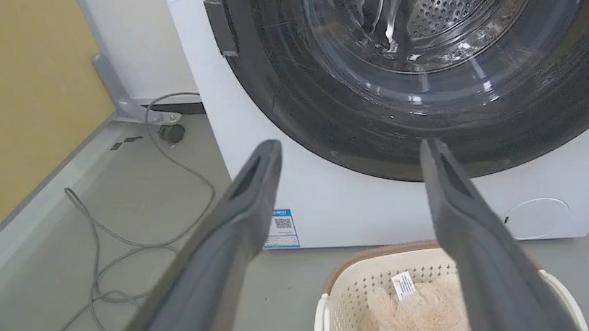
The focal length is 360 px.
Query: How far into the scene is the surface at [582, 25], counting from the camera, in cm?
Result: 32.1 centimetres
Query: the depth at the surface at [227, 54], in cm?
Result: 39.4 centimetres
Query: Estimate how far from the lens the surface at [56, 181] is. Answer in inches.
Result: 38.5 inches
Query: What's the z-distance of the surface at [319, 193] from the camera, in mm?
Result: 576 millimetres
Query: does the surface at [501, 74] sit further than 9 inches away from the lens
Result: yes
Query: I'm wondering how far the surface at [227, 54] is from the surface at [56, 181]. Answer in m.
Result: 0.791 metres
